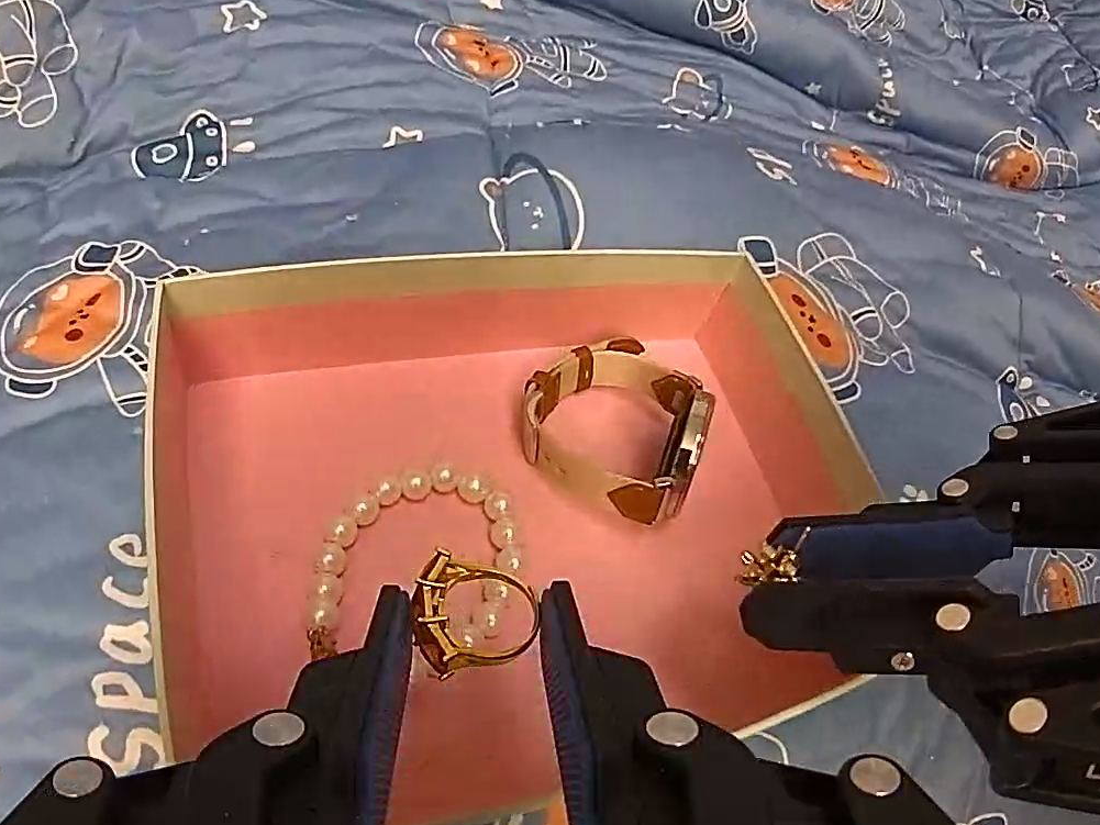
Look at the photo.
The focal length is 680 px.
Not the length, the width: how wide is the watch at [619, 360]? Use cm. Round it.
~6 centimeters.
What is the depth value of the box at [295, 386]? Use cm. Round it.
~21 centimeters.
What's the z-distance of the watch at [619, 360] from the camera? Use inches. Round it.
~9 inches.
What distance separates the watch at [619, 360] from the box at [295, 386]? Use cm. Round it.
~11 centimeters.
